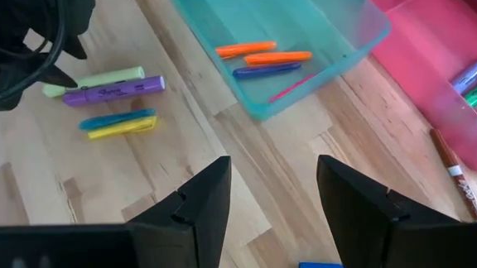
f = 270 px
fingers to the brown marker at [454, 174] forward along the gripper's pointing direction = 16.3 centimetres
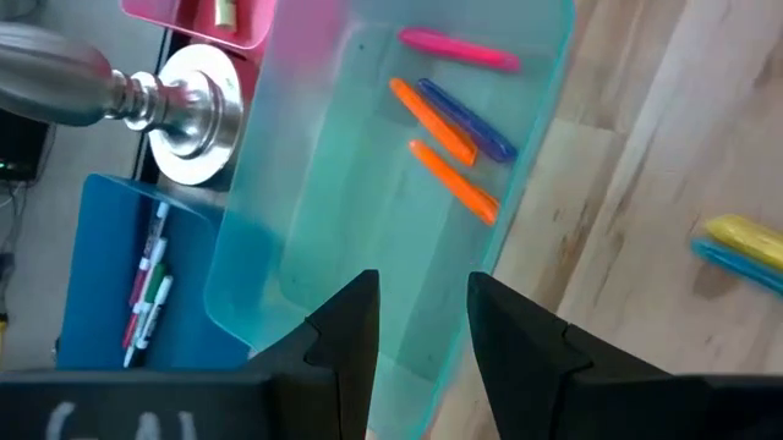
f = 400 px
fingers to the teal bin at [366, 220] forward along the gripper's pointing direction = 19.0 centimetres
